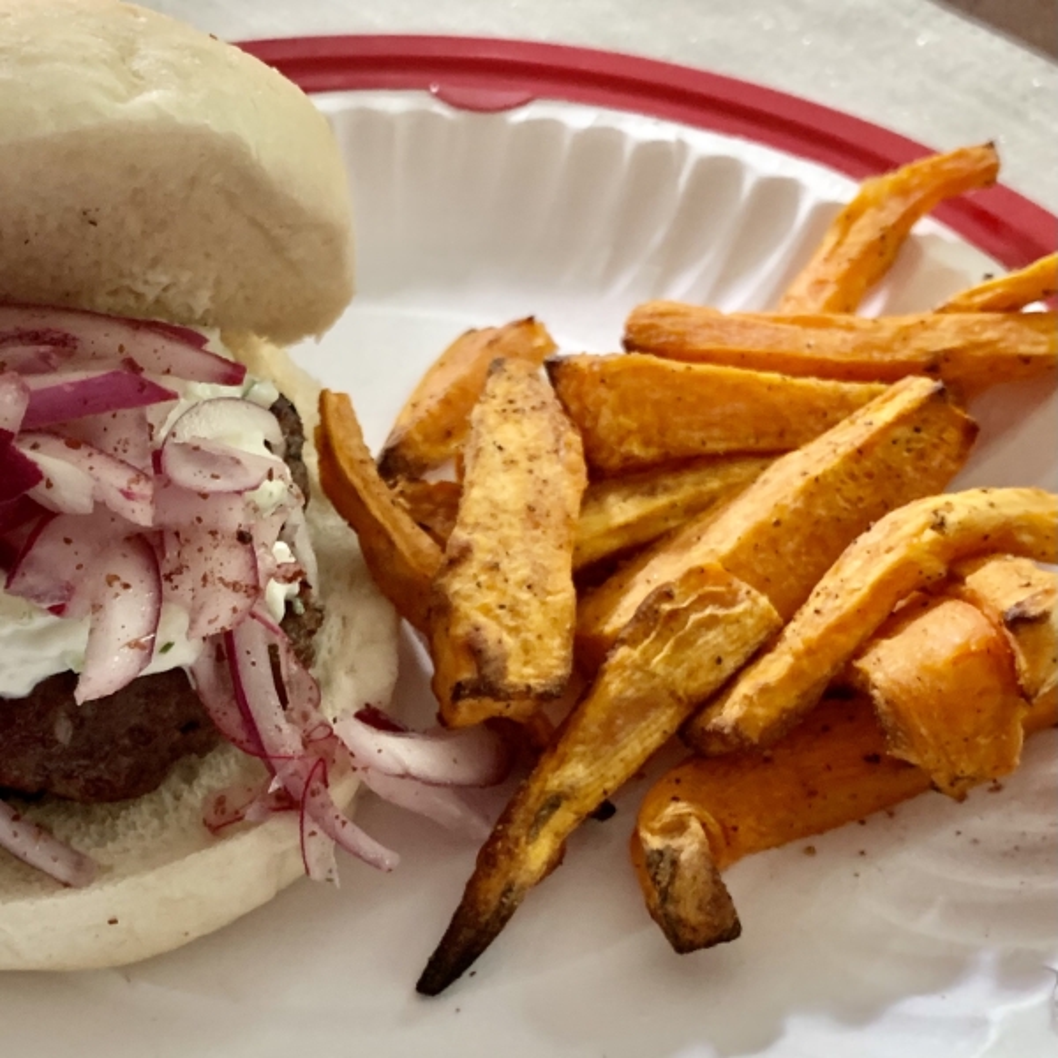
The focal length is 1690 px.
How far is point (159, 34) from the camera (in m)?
0.246
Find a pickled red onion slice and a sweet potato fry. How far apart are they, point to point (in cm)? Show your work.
Pickled red onion slice: pixel (290, 743), depth: about 25.3 cm
Sweet potato fry: pixel (605, 745), depth: about 24.8 cm
Gap in the image plane: about 4.7 cm
Depth gap = 25.3 - 24.8 = 0.5 cm
Distance = sqrt(gap in the image plane^2 + depth gap^2) = sqrt(4.7^2 + 0.5^2) = 4.7 cm
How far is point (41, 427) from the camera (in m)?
0.240
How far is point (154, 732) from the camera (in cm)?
25.2
